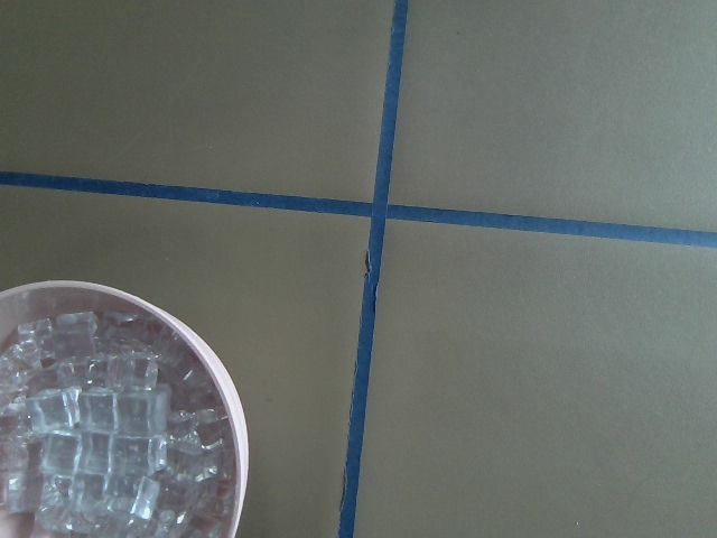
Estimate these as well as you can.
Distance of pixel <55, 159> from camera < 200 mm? No
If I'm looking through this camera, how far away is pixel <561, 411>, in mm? Approx. 352 mm
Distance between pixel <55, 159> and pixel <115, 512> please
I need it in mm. Approx. 255 mm
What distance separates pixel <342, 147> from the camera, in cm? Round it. Approx. 37 cm
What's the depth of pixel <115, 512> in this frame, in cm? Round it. Approx. 31 cm
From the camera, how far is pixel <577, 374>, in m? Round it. Approx. 0.35 m
